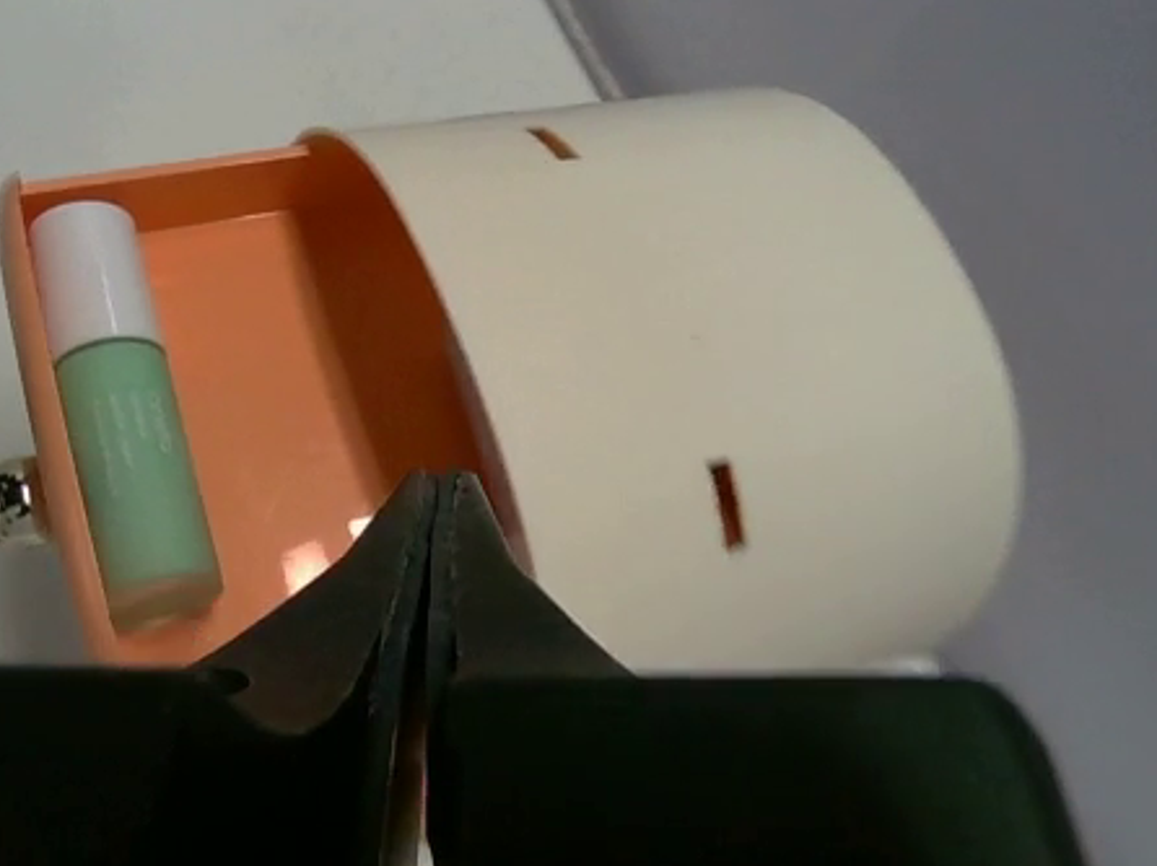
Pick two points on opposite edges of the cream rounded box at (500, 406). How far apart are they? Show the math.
True span ≈ 25.7 cm
Endpoints: (37, 451), (1000, 359)
Span in the image = √((1000 - 37)² + (451 - 359)²) = 967 px
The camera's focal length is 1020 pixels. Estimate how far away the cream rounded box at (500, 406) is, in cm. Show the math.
Depth = focal length × true span / span in the image = 1020 × 25.7 / 967 = 27.1 cm
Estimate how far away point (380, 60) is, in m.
0.62
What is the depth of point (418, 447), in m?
0.30
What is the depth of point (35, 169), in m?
0.52
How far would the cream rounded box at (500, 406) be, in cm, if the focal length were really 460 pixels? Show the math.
Depth = focal length × true span / span in the image = 460 × 25.7 / 967 = 12.2 cm
